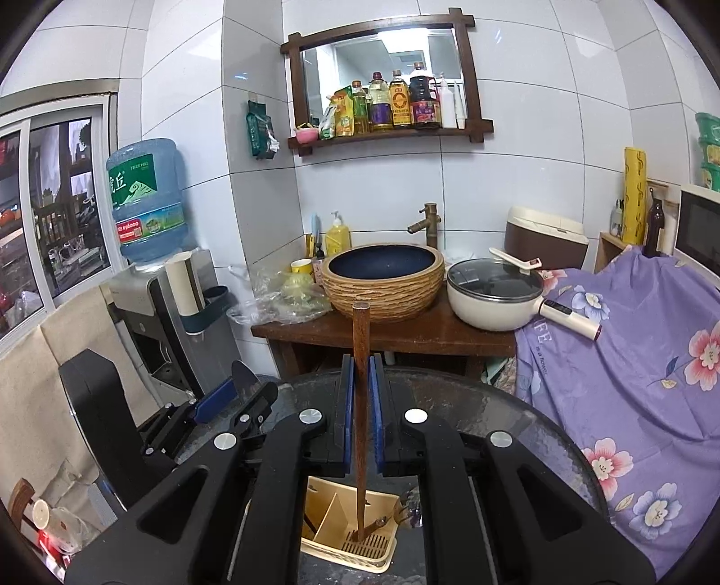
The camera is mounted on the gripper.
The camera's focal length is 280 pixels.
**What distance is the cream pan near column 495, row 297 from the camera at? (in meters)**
0.605 m

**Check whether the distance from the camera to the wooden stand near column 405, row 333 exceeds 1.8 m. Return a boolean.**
false

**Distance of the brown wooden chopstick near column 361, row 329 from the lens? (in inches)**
4.7 in

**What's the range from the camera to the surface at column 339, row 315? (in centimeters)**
85.4 cm

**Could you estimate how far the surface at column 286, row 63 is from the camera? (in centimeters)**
85.7 cm

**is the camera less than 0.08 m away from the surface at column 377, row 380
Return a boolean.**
false

